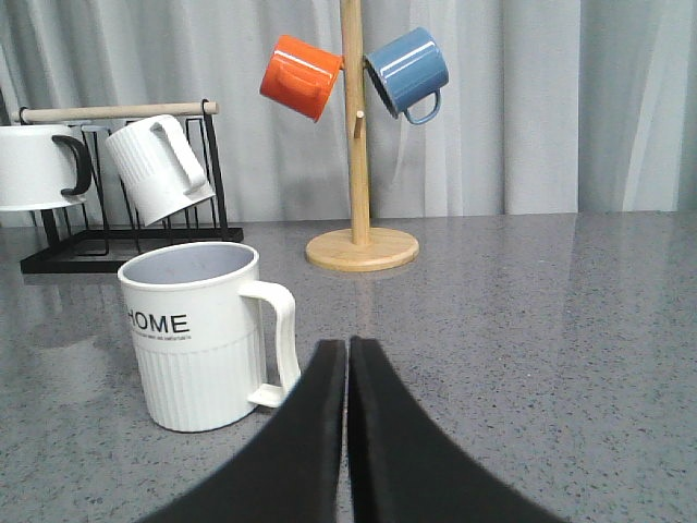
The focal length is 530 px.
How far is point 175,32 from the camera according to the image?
725 millimetres

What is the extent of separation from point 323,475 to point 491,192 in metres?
0.721

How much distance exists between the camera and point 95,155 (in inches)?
24.43

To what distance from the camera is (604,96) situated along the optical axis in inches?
26.68

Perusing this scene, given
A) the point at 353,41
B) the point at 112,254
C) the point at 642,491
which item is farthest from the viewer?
the point at 112,254

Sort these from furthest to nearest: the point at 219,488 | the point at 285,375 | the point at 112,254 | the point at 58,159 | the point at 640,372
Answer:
the point at 112,254, the point at 58,159, the point at 640,372, the point at 285,375, the point at 219,488

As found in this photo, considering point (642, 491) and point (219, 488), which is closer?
point (219, 488)

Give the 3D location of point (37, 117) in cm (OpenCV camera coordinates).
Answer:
(-36.3, -15.5, 63.9)

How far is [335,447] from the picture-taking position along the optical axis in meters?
0.078

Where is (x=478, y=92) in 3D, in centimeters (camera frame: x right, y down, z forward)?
(17.5, -20.6, 70.8)

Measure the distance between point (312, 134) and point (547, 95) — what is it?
1.035 ft

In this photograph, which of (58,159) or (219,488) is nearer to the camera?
(219,488)

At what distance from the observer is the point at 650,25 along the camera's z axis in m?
0.630

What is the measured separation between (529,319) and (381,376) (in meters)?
0.383

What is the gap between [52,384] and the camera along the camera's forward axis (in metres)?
0.388

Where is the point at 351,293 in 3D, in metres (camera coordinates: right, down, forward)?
(0.006, 0.043, 0.515)

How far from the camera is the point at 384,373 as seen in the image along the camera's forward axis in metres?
0.095

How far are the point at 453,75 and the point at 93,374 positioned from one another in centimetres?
54.3

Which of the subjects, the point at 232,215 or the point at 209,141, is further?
the point at 232,215

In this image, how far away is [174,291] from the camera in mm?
292

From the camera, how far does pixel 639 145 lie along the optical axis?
68.0 centimetres

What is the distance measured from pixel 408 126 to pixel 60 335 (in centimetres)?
48.4

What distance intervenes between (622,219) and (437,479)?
716 millimetres
